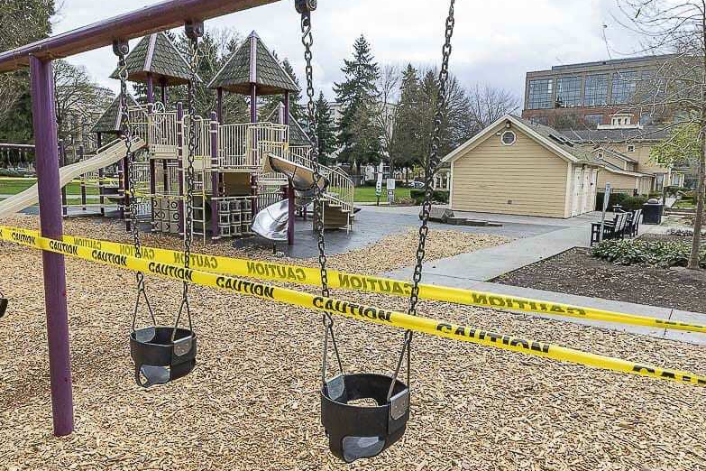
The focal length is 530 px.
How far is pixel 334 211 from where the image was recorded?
15.4 meters

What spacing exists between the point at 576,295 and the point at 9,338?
6.48 metres

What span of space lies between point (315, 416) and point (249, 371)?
0.97 meters

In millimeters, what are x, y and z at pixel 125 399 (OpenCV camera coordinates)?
(-1584, 1139, 3706)

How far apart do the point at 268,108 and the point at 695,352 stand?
4102cm

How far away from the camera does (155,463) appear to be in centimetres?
291

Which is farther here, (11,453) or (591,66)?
(591,66)

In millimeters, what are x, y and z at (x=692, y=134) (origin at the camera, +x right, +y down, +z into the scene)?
(6148, -1825, 9681)

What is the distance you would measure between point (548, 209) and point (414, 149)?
72.7 feet

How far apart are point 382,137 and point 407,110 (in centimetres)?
533

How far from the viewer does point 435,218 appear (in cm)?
1913

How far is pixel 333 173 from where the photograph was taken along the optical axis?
711 inches

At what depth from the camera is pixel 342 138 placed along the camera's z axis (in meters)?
51.0

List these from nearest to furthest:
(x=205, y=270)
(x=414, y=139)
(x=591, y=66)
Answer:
(x=205, y=270) → (x=414, y=139) → (x=591, y=66)

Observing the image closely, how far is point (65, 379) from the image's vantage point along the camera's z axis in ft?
10.5

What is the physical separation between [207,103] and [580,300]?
95.5 ft

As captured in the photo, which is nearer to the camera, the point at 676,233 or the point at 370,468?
the point at 370,468

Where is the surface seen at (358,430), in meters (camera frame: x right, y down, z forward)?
(0.02, 0.64, 1.76)

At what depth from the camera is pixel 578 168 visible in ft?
73.4

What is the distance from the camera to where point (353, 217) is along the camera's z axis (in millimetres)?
17254

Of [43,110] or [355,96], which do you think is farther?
[355,96]

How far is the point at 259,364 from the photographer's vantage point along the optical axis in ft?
14.4

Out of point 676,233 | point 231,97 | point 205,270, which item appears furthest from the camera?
point 231,97
